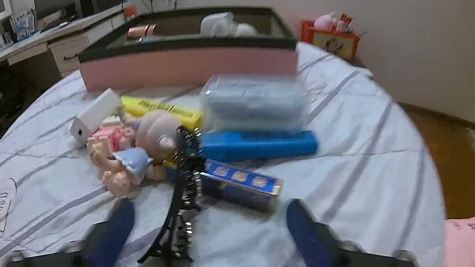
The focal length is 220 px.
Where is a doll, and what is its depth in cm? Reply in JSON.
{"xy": [138, 149], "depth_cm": 15.5}
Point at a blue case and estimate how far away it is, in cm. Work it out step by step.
Position in the image: (260, 143)
Edges: (259, 130), (260, 160)
Apparent size = √((260 − 259)² + (160 − 130)²) = 30 px
Actual size ≈ 2.3 cm
Distance = focal length × actual size / apparent size = 220 × 2.3 / 30 = 16.9 cm
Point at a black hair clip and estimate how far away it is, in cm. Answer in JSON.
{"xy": [181, 199], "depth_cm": 12.3}
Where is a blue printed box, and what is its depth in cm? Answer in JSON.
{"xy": [242, 185], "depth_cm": 13.0}
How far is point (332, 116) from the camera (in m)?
0.19
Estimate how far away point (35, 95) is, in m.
1.85
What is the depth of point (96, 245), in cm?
7.0
